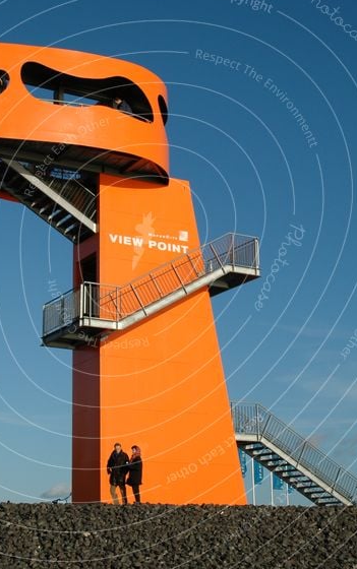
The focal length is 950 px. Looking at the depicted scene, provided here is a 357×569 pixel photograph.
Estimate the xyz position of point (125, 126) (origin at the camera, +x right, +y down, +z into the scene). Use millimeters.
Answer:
(-1612, -4822, 28946)

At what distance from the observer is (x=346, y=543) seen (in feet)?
58.3

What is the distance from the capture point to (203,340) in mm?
30195

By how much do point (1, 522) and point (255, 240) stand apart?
14.6 m

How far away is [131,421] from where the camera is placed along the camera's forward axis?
27.8m

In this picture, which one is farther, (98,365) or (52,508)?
(98,365)

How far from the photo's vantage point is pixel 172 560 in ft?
54.9

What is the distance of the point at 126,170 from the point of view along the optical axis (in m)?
30.4

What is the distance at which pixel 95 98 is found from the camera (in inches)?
1185

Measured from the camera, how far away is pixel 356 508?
1989 cm

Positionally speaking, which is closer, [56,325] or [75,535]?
[75,535]

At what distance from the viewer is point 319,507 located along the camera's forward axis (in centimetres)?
1980

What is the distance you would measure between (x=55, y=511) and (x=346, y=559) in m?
5.70

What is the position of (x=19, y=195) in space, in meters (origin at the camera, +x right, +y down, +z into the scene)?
(-5.06, -2.84, 30.22)

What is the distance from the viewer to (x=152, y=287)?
29277 millimetres

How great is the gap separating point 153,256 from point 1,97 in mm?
6935

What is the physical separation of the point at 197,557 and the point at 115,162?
15.7 meters

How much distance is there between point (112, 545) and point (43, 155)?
14.3 m

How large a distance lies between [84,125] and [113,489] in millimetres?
10527

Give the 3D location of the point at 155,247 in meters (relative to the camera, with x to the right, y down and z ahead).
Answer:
(-0.74, -1.18, 30.23)

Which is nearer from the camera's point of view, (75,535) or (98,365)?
(75,535)
